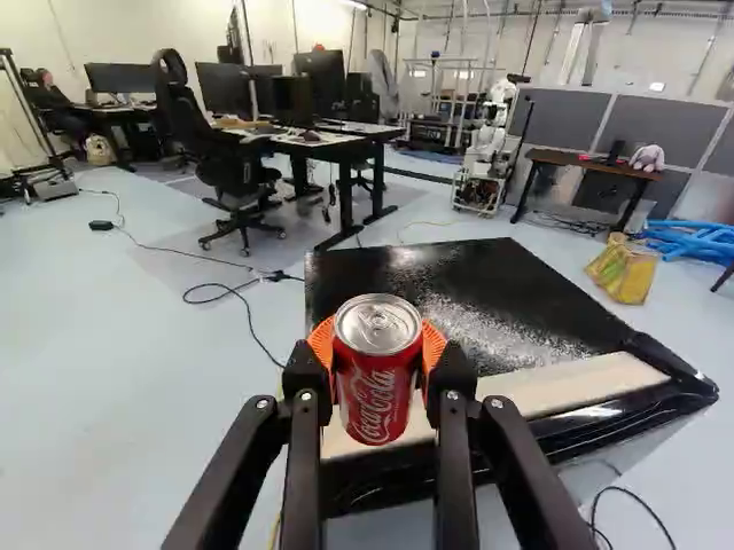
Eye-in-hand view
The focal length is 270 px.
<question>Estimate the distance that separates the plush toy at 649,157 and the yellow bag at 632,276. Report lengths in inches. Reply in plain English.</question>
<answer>A straight line from the plush toy at 649,157 to the yellow bag at 632,276 would be 47.9 inches long.</answer>
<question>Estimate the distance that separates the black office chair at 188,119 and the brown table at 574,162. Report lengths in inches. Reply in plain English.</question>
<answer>A straight line from the black office chair at 188,119 to the brown table at 574,162 would be 115.9 inches long.</answer>
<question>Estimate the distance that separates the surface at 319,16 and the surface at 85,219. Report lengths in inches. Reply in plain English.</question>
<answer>A straight line from the surface at 319,16 to the surface at 85,219 would be 239.6 inches long.</answer>
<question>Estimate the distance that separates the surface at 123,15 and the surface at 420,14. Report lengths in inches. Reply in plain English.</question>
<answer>A straight line from the surface at 123,15 to the surface at 420,14 would be 210.8 inches long.</answer>
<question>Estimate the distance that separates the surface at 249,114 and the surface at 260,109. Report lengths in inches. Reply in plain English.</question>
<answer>A straight line from the surface at 249,114 to the surface at 260,109 would be 4.3 inches long.</answer>
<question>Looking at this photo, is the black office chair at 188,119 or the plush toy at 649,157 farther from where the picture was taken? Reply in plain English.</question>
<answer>Comparing the plush toy at 649,157 and the black office chair at 188,119, the more distant object is the plush toy.</answer>
